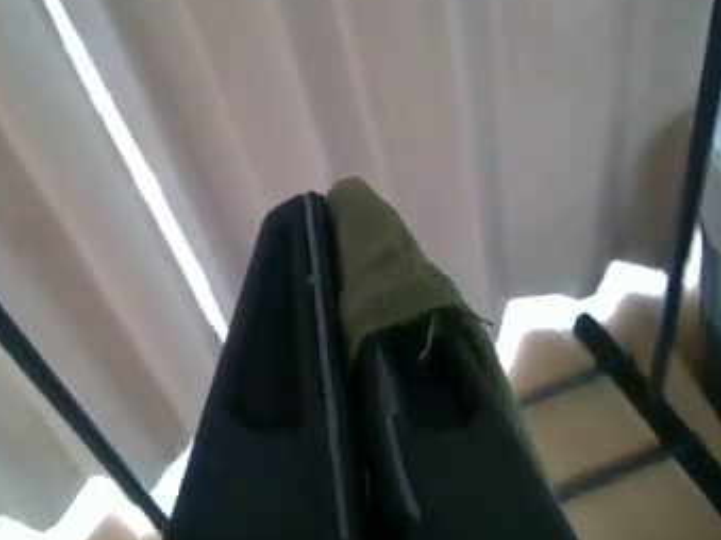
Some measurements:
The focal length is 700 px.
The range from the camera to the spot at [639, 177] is 1.076 metres.
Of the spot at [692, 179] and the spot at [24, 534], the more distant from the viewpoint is the spot at [24, 534].
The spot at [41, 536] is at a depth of 1.147 metres.
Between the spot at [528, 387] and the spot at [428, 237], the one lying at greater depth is the spot at [528, 387].
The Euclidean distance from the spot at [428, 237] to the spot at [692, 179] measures 0.340 metres.
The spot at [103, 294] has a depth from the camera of 0.861 metres.
